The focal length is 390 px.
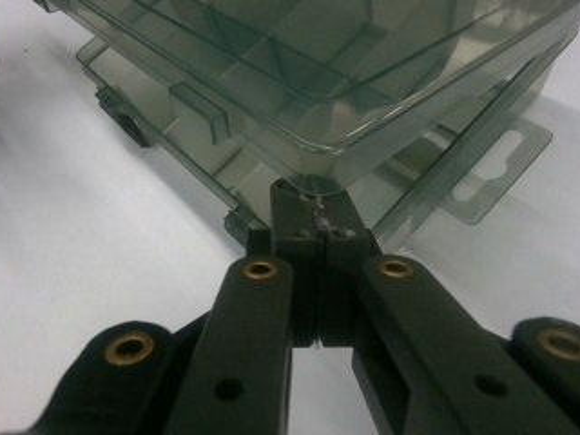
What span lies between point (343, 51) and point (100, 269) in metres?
0.166

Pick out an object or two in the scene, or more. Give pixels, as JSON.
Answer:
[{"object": "lid", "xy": [327, 82]}]

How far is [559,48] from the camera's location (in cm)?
14.4

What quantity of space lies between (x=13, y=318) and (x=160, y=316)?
88 mm

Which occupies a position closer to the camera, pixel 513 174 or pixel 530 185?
pixel 513 174

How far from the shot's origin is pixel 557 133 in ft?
0.542

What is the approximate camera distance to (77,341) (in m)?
0.180

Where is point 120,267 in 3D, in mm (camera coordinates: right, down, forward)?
(-84, 25, 192)

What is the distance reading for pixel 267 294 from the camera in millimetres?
70

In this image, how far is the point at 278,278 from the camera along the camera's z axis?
0.075m

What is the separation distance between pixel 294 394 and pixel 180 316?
0.061 meters

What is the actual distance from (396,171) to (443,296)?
0.114 meters

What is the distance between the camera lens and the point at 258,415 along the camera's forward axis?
4.6 cm

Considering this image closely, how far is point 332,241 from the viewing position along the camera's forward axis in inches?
3.21

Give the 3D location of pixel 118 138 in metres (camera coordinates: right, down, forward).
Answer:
(-0.104, -0.048, 0.235)

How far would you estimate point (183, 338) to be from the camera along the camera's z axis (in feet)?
0.219

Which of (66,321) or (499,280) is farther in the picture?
(66,321)

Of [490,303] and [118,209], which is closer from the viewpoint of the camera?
[490,303]
